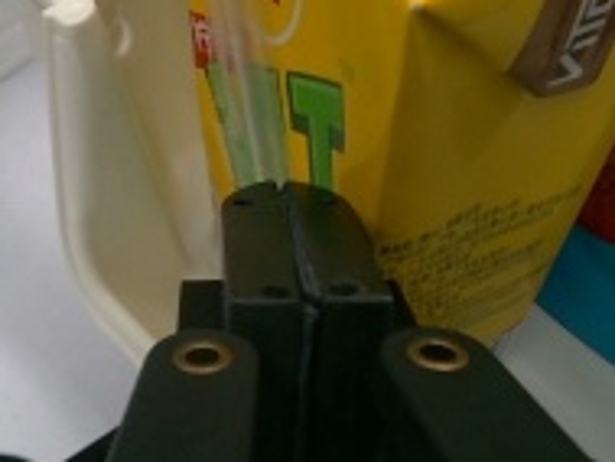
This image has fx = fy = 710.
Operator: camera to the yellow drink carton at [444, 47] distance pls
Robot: about 7cm
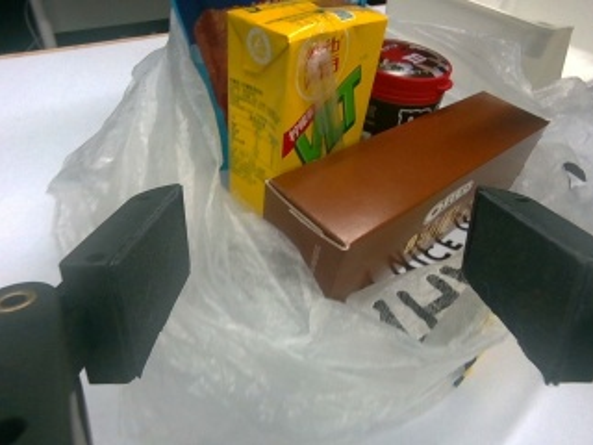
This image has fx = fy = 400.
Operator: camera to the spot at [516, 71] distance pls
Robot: about 29cm
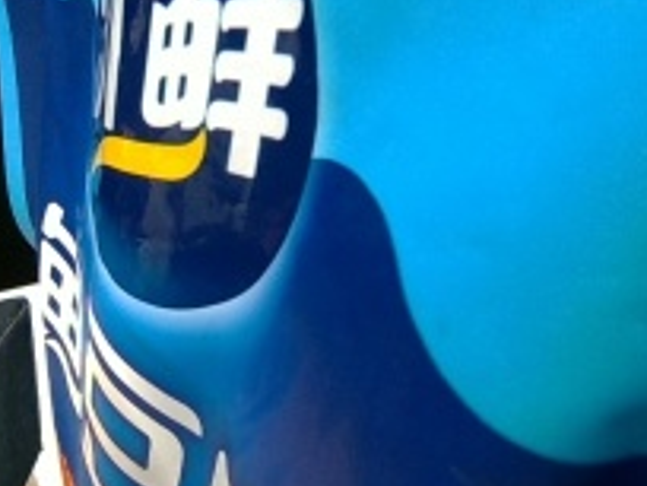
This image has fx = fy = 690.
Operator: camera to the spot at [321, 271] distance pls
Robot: about 7cm
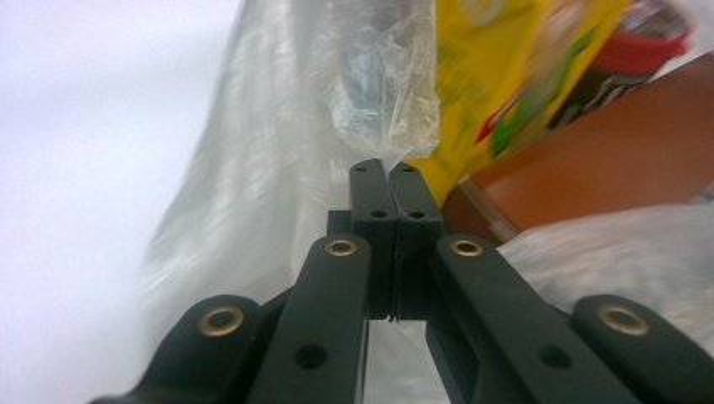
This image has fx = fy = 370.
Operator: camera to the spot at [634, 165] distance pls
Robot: about 14cm
